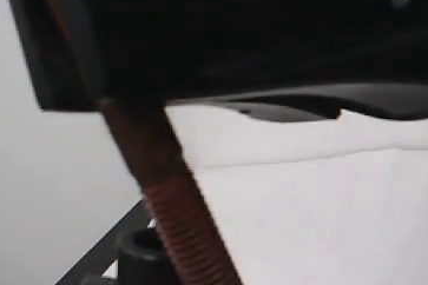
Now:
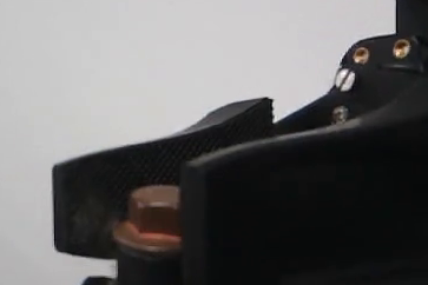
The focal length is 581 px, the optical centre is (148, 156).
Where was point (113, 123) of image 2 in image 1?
hidden
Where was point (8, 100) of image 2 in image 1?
out of view
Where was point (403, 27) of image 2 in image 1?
moved
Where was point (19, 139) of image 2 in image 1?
out of view
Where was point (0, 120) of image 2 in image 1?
out of view
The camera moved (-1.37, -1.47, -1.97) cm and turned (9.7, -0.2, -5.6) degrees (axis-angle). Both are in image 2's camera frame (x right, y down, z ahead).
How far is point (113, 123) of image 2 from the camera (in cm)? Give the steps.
In image 1: hidden, so can't triangulate
Estimated depth ~ 85.3 cm
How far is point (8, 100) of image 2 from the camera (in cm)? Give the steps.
In image 1: out of view, so can't triangulate
Estimated depth ~ 94.7 cm
